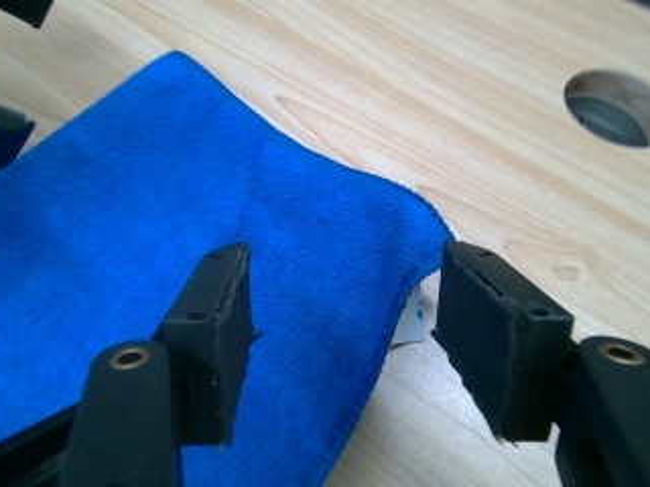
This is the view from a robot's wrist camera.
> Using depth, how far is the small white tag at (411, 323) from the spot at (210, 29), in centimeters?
That's roughly 17.6 centimeters.
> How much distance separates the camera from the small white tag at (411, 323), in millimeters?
Approximately 145 millimeters.
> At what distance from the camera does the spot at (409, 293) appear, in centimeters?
14.1 centimeters or so.
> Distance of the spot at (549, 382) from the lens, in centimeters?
Maybe 7.1 centimeters.
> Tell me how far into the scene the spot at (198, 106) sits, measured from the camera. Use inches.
Somewhere near 7.1 inches.
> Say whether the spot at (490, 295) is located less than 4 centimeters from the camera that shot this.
No.
